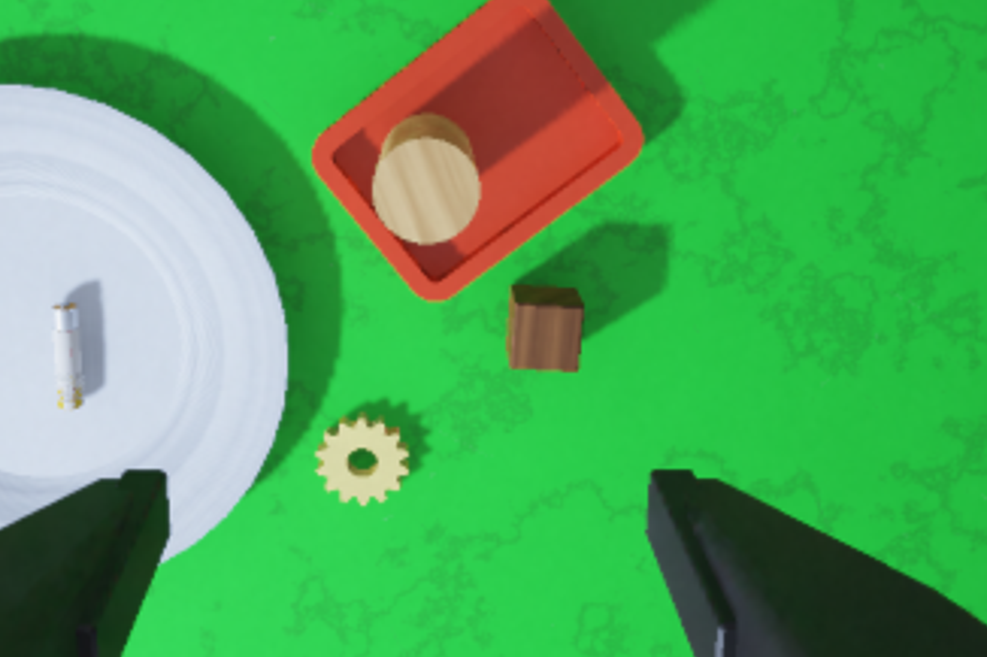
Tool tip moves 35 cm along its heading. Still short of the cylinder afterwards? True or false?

False.

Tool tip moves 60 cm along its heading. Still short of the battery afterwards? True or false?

False.

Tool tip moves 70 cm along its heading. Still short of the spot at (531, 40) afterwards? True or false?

False.

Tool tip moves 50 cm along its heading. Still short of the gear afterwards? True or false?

False.

